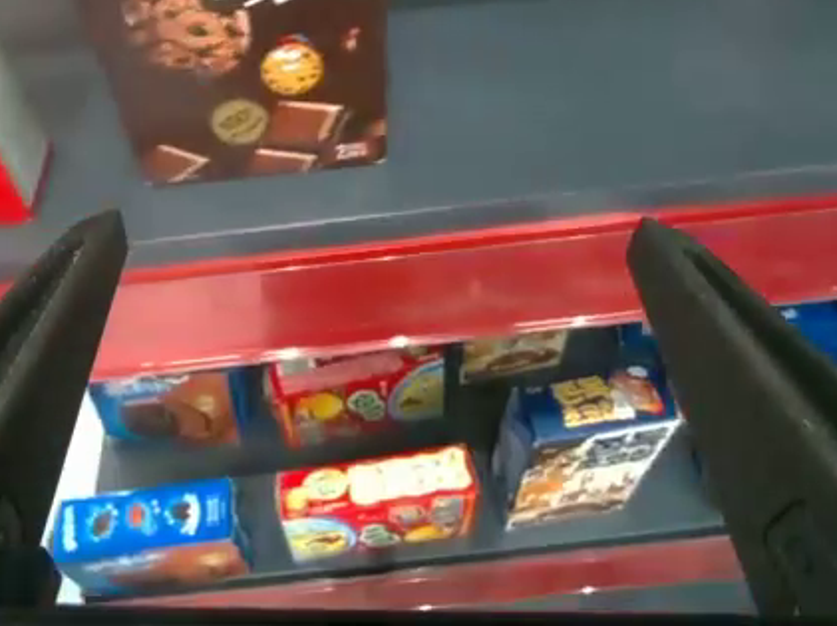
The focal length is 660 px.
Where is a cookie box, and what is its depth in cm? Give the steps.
Location: (384, 503)
Edge pixels: (281, 518), (476, 486)
Size in the image = √((476 − 281)² + (518 − 486)²) = 198 px
True size ≈ 12.4 cm
Depth = focal length × true size ÷ size in the image = 660 × 12.4 ÷ 198 = 41.3 cm
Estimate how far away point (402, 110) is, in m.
0.22
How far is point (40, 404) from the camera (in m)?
0.09
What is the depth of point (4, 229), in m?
0.20
